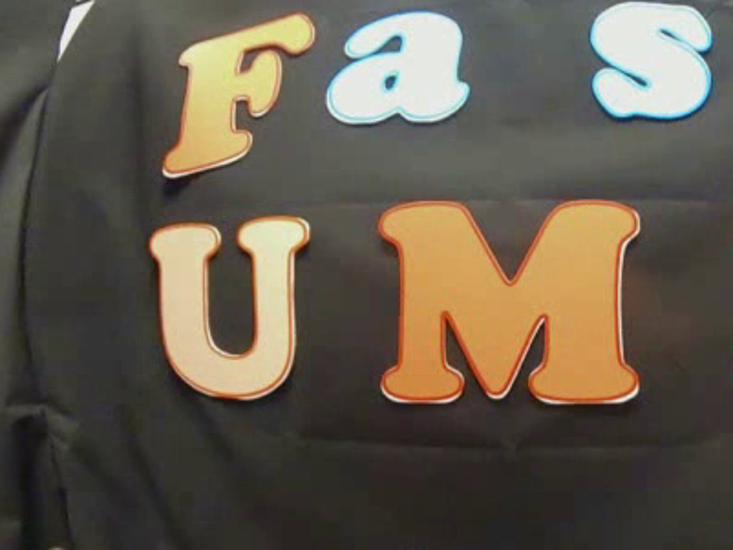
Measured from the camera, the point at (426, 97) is 0.891 m away.
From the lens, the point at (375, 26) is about 0.948 m away.
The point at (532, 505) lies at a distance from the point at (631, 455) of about 0.168 m.
